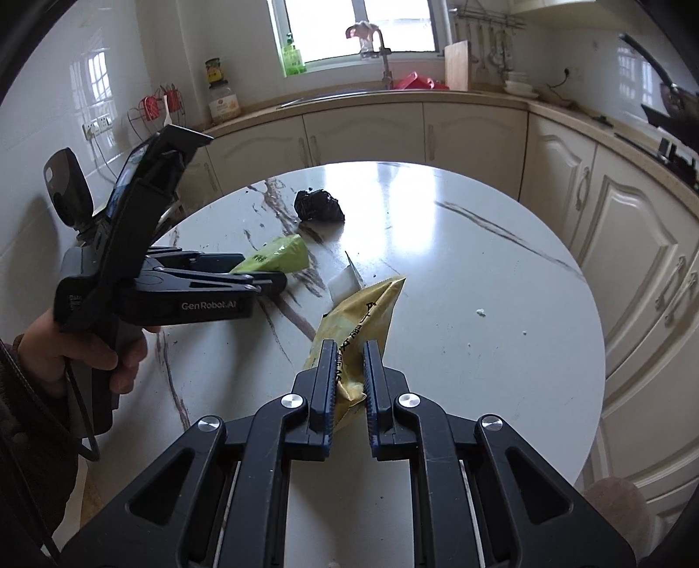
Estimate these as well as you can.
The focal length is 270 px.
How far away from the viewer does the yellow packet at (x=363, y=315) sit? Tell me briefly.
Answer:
13.5 cm or so.
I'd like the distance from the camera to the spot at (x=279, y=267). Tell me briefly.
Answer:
22.6 cm.
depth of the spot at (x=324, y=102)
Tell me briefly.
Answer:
Depth: 81.0 cm.
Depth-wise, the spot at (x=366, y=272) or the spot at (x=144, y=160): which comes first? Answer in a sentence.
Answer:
The nearer one is the spot at (x=144, y=160).
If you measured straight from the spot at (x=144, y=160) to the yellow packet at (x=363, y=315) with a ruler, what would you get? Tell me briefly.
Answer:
14.2 cm
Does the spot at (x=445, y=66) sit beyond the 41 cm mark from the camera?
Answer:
yes
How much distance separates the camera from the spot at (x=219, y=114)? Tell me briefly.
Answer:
Close to 117.6 cm.
